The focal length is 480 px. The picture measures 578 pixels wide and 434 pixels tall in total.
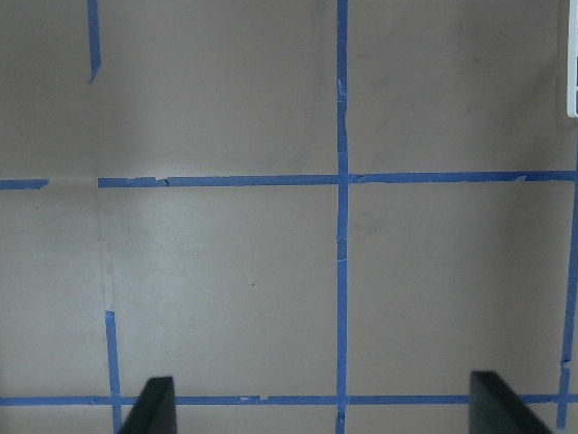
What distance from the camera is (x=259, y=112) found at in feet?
1.58

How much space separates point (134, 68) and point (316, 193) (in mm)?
219

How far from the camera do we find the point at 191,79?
0.48 metres

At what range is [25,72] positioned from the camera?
0.48 metres

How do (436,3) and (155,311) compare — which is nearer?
(436,3)

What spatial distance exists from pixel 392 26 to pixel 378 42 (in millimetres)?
19

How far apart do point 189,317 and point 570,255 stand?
40.1 cm

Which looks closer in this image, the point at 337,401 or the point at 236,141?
the point at 236,141

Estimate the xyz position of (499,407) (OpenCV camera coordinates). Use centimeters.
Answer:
(5.4, 4.9, 12.6)

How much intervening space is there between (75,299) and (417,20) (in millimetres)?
450

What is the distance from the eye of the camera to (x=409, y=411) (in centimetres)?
52.8

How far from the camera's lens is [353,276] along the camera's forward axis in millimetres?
506

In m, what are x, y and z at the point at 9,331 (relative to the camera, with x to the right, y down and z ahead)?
(-0.302, 0.124, 0.521)

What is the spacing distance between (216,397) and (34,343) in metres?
0.20

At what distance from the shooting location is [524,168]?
19.17 inches

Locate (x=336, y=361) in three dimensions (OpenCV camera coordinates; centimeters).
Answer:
(5.1, 15.5, 52.0)

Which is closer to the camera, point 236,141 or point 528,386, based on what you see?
point 236,141

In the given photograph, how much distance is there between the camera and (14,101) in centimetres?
48.3

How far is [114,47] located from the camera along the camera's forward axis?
18.68 inches

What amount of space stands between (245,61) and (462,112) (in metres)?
0.22

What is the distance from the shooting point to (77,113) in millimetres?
485
